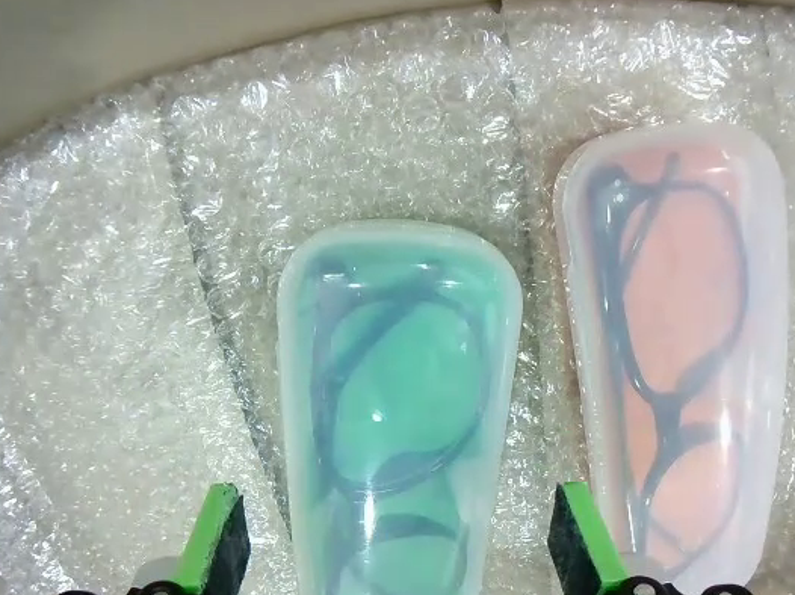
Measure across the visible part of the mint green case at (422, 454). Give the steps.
Real size ~ 6.4 cm
Edge pixels: (284, 454), (501, 454)
Size in the image = 501 - 284 = 217 px
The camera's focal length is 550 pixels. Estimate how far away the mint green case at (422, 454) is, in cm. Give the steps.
Depth = focal length * real size / size in the image = 550 * 6.4 / 217 = 16.2 cm
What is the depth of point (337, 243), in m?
0.134
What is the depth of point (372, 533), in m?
0.158
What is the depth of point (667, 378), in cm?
14.1
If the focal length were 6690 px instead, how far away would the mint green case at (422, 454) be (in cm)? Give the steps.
Depth = focal length * real size / size in the image = 6690 * 6.4 / 217 = 197.3 cm
